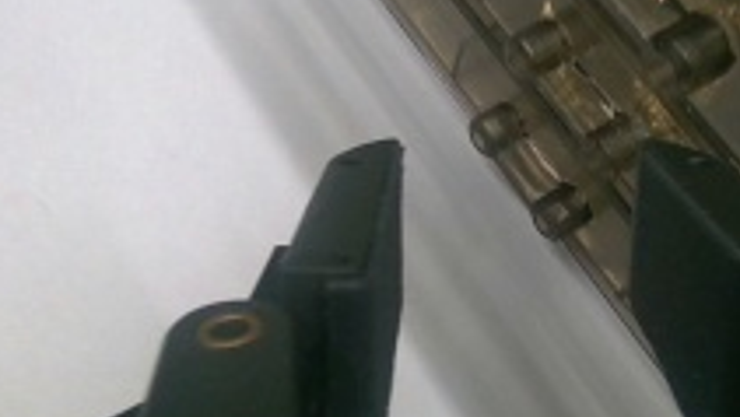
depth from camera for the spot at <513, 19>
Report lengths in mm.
159 mm.

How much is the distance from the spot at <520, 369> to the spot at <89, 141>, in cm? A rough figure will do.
12 cm.

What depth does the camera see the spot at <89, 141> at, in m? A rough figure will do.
0.19 m.

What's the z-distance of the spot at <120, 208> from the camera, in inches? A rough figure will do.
7 in.

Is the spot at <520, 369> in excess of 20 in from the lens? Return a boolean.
False

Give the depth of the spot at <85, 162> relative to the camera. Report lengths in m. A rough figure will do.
0.19 m.

